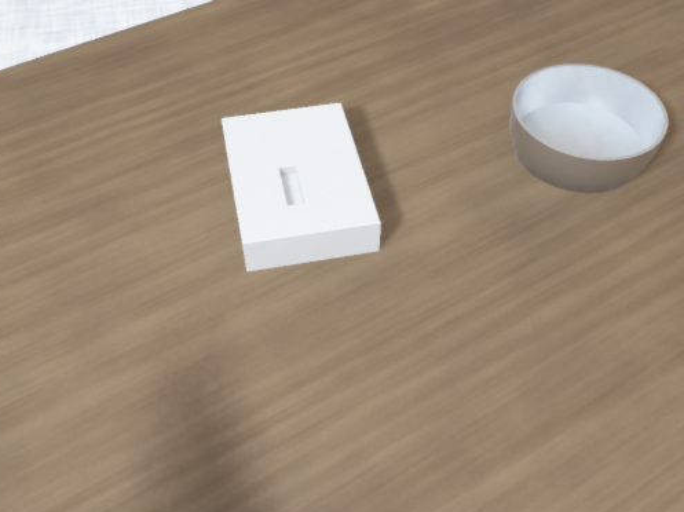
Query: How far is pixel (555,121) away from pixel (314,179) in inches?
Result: 5.0
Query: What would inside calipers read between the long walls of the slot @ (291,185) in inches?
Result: 0.3
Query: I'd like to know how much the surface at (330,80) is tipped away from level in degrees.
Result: 0
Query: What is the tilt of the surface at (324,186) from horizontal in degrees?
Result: 0
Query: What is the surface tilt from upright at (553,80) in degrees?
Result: 5
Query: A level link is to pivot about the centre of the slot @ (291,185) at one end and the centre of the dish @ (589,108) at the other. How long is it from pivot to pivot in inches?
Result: 5.5
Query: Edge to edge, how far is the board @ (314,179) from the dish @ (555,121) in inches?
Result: 2.9
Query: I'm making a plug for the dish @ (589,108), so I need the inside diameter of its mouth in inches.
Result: 2.6
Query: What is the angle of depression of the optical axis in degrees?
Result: 49
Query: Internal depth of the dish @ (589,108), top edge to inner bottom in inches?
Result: 0.8
